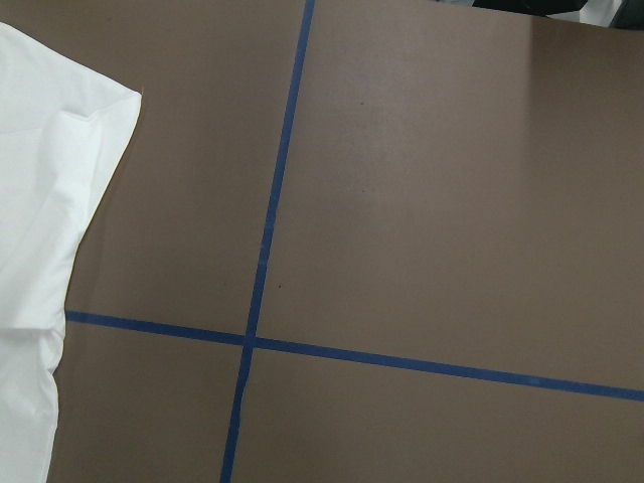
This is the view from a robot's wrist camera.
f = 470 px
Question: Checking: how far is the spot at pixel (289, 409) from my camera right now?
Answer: 439 mm

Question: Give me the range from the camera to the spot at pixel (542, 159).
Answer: 494 mm

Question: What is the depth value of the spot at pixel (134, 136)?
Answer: 487 mm

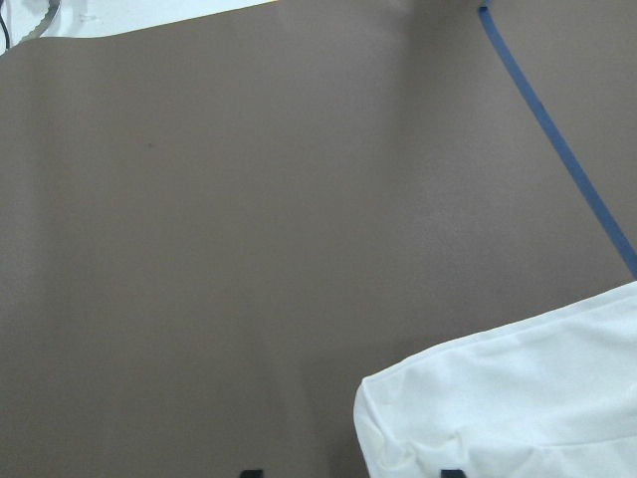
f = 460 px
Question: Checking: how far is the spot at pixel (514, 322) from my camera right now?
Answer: 275 mm

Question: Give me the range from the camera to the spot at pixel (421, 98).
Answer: 345 mm

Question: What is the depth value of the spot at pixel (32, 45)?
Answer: 368 mm

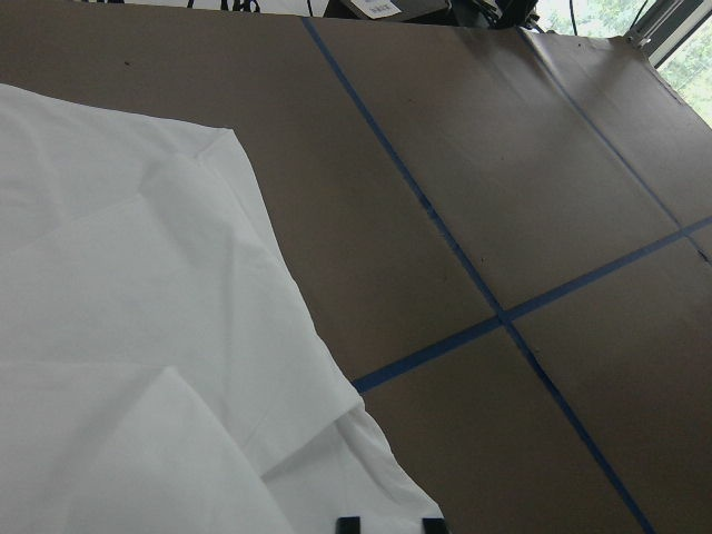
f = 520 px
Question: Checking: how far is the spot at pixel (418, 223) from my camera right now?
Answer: 472 mm

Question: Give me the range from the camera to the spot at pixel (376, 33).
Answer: 631 mm

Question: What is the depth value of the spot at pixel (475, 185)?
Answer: 543 mm

